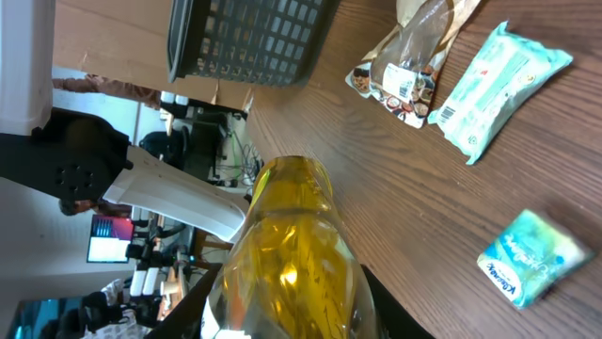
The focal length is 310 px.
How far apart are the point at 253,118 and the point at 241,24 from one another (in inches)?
16.52

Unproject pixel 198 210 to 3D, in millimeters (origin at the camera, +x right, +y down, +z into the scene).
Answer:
(-138, 59, 422)

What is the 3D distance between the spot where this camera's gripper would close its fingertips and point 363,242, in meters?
0.398

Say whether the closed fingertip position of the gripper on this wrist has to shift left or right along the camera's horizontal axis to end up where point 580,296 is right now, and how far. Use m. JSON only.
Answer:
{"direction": "right", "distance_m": 0.231}

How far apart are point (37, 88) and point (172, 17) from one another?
1.633 ft

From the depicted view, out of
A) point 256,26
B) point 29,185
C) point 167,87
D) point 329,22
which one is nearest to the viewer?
point 29,185

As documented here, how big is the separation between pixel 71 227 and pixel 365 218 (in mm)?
4847

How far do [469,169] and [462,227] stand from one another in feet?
0.216

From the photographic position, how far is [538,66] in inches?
10.56

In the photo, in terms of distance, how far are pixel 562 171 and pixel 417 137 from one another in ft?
0.540

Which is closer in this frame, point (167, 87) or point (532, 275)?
point (532, 275)

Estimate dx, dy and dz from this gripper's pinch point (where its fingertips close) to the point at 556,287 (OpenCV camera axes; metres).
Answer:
(0.223, 0.069, 0.166)

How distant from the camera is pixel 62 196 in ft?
1.054

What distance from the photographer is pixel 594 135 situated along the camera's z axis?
0.252m

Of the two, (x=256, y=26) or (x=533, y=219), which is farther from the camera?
(x=256, y=26)

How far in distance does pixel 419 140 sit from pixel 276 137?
0.446 metres

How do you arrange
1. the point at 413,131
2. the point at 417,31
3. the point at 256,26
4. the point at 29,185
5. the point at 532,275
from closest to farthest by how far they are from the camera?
the point at 532,275 → the point at 29,185 → the point at 417,31 → the point at 413,131 → the point at 256,26

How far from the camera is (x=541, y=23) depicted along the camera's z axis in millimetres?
294

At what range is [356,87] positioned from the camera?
1.540 ft

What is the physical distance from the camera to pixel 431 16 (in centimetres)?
35.8

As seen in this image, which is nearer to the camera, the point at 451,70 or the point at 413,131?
the point at 451,70

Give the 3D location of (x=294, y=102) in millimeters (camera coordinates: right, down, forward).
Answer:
(-8, -156, 724)

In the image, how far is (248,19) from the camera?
538 mm

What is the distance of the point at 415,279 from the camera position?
0.384 meters

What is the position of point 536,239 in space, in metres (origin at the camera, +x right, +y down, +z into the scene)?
(0.199, 0.060, 0.252)

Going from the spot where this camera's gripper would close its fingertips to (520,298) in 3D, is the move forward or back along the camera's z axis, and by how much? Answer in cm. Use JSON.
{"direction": "forward", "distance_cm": 16.3}

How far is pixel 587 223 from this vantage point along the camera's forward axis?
0.249m
